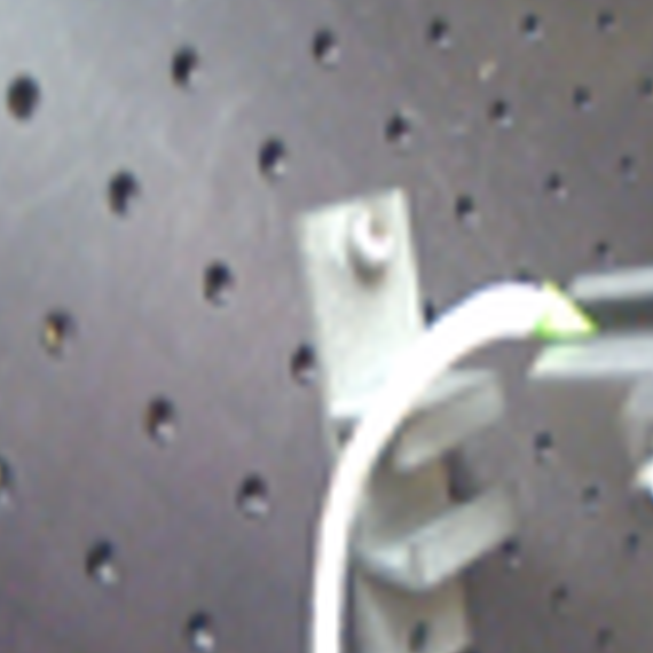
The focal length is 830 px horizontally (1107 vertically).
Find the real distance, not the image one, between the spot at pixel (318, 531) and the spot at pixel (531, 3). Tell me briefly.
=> The distance is about 12.6cm.
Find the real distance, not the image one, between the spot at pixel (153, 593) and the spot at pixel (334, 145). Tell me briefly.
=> The distance is about 8.5cm.
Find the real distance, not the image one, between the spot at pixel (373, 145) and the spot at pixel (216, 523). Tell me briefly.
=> The distance is about 7.5cm.
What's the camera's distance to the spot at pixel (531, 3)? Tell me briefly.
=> I'd say 22.4cm.
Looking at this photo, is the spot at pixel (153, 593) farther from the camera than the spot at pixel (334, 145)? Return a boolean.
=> false
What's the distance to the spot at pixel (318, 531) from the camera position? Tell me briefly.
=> About 18.4cm from the camera.
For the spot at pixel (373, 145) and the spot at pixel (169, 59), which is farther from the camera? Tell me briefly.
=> That's the spot at pixel (373, 145).
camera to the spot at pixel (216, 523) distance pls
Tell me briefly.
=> 17.1cm or so.
